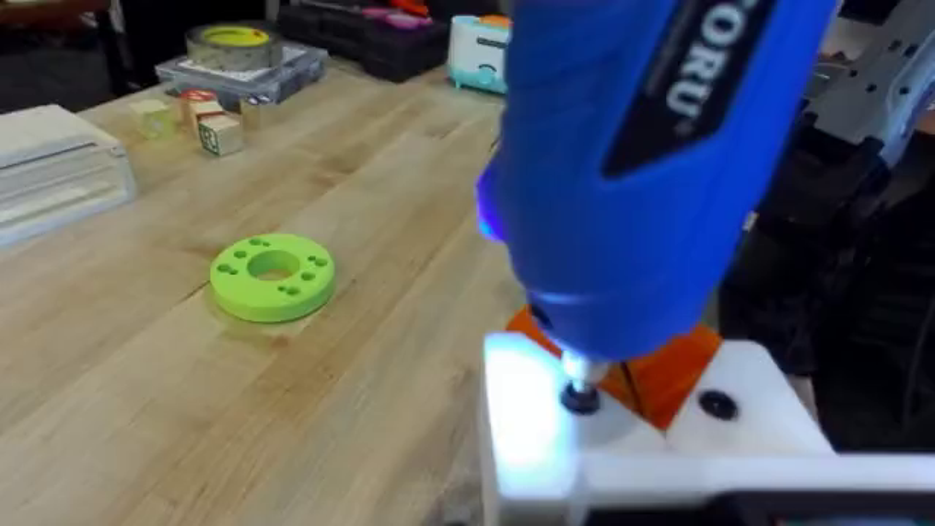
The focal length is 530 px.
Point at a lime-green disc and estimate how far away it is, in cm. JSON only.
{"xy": [273, 269], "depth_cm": 41.7}
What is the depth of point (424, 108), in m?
0.731
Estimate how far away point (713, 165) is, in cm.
7.9
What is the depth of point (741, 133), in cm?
7.7
